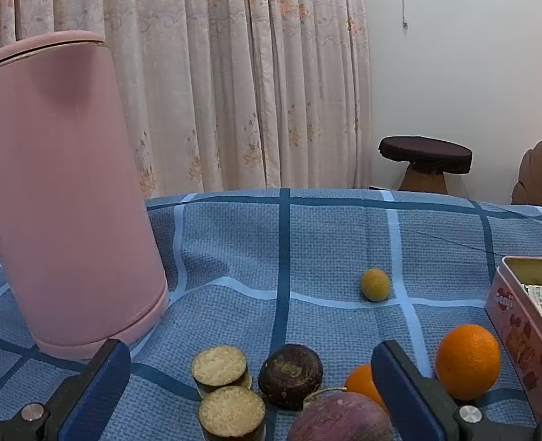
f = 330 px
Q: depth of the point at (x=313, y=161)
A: Around 188.3 centimeters
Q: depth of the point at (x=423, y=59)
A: Around 207.9 centimeters
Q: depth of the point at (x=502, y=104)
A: Around 184.4 centimeters
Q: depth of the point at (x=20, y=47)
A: Around 13.4 centimeters
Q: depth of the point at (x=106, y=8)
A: Around 79.6 centimeters
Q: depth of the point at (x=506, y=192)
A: Around 203.9 centimeters
